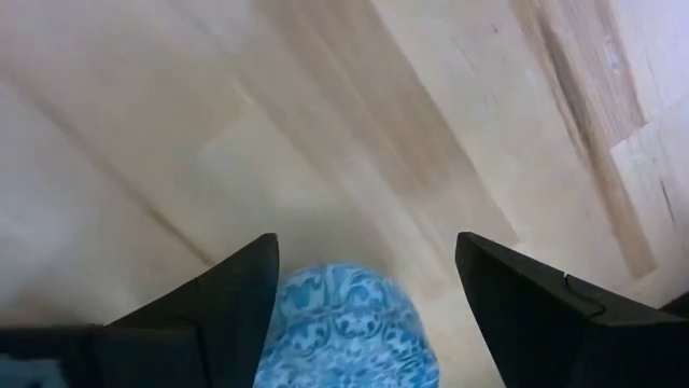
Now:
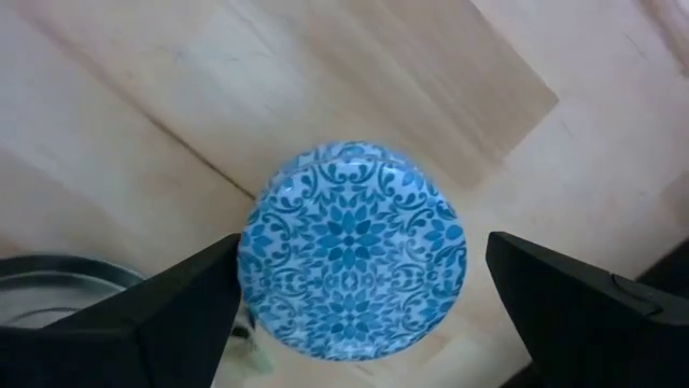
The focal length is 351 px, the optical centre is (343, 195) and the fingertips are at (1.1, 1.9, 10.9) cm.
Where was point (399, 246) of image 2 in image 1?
[388, 386]
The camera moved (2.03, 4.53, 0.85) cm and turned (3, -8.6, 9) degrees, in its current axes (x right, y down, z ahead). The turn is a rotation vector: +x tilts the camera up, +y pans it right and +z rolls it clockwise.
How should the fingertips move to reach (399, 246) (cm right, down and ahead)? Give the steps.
In image 1: (388, 386)
Lens distortion: small
Without the rotation = (388, 386) rotated by (-3, 8.6, -9) degrees = (479, 404)
Parallax in y = 404 - 246 = 158 px
Pixels from centre = 404 - 195 = 209 px
Depth = (focal length * move down - pixels from centre * move ahead) / parallax = (351 * 4.53 - 209 * 0.85) / 158 = (1590.03 - 177.65) / 158 = 1412.38 / 158 = 8.9 cm
Right of the camera = (x - centre x) * depth / focal length = (399 - 343) * 8.9 / 351 = 1.4 cm
Down from the camera = (y - centre y) * depth / focal length = (246 - 195) * 8.9 / 351 = 1.3 cm
From the fingertips = (right, down, depth) - fingertips = (1.4, 1.3, 8.9) - (1.1, 1.9, 10.9) = (0.3, -0.6, -2.0) cm
Is that point where the fingertips would close? maybe
